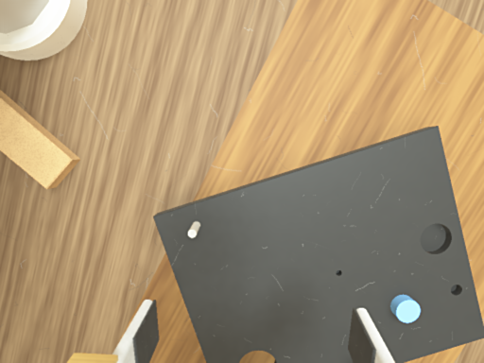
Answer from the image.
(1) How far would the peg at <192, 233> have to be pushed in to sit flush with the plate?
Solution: 2.0 centimeters
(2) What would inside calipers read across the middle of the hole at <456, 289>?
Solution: 0.9 centimeters
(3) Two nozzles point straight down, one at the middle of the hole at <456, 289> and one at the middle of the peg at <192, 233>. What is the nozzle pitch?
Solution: 20.4 centimeters
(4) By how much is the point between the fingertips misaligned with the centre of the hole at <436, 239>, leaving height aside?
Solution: 14.3 centimeters
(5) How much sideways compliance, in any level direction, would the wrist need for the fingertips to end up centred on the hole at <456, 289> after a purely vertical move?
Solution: 16.5 centimeters
